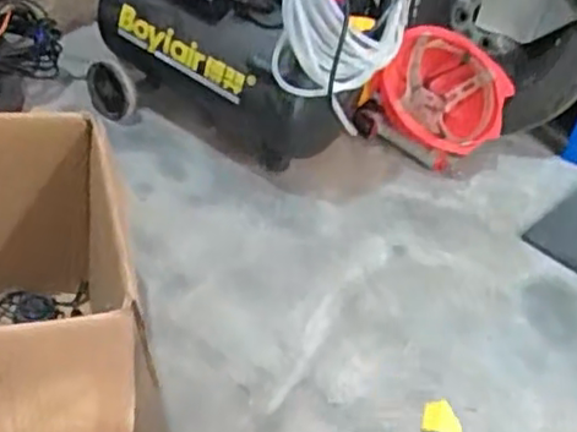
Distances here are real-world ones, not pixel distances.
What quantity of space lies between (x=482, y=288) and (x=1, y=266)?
704 millimetres

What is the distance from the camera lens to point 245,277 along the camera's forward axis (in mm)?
1143

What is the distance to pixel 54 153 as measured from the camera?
2.765ft

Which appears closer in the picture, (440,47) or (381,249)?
(381,249)

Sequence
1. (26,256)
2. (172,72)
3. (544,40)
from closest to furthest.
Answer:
(26,256) → (172,72) → (544,40)

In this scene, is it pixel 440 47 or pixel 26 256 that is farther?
pixel 440 47

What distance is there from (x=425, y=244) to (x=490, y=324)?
191 mm

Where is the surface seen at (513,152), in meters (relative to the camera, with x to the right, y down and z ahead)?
(0.426, -0.121, 1.468)

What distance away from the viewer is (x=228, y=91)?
119.2 centimetres

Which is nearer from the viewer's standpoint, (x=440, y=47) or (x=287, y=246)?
(x=287, y=246)

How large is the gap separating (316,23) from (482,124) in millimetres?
443

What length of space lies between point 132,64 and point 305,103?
380 mm

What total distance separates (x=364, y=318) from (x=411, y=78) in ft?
1.678

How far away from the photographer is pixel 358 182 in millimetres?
1348

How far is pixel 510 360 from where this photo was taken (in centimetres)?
110.9

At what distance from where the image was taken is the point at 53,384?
25.52 inches

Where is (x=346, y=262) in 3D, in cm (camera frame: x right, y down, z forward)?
(8.9, 7.3, 119.9)

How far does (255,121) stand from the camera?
1206 mm

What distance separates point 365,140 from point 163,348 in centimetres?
61.3

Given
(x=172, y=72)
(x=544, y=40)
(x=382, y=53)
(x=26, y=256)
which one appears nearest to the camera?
(x=26, y=256)

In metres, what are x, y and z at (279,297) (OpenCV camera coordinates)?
(-0.013, 0.122, 1.128)

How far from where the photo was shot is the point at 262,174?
4.254 ft

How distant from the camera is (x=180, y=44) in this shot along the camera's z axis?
1.213m
